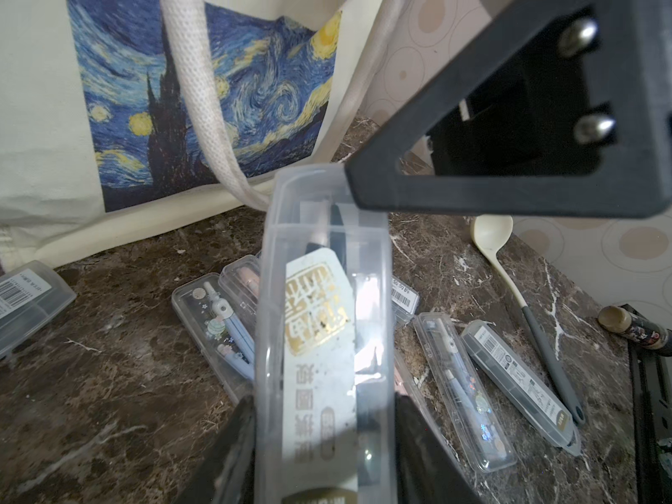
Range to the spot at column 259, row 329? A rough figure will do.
Approximately 3 inches.
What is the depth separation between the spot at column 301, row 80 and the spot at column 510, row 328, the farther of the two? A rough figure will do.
Approximately 5 inches.
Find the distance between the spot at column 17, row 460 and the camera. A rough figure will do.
Approximately 6 inches.
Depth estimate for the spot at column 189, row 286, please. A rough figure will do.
Approximately 9 inches.
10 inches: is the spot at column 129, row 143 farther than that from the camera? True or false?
False.
